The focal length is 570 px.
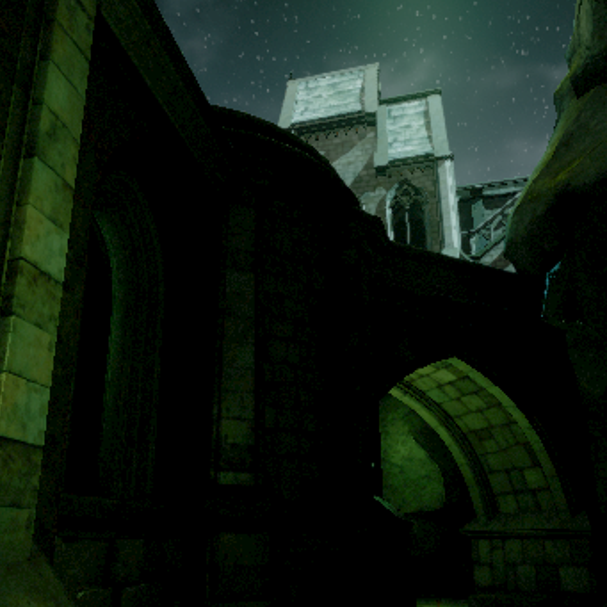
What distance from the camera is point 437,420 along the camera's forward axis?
15.4 metres

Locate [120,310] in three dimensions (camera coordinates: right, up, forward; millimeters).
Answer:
(-2238, -114, 6914)

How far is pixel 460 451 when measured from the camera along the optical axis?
605 inches

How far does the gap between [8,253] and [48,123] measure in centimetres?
116

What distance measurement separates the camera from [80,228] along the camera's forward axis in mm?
5042

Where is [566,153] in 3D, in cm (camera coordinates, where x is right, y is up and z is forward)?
(551, 305, 1259)

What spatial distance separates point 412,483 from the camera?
15898mm

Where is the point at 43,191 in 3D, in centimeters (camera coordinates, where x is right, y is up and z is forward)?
(-193, 81, 430)

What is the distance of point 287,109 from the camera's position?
34.4 m

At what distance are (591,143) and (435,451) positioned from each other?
835cm

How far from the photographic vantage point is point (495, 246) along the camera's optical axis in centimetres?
2862

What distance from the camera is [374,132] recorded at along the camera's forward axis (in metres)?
32.1

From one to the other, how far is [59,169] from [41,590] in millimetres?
3076

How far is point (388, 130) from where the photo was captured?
109ft

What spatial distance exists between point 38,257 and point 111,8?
285 cm

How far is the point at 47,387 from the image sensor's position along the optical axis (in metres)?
4.00

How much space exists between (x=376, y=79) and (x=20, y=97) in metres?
32.8
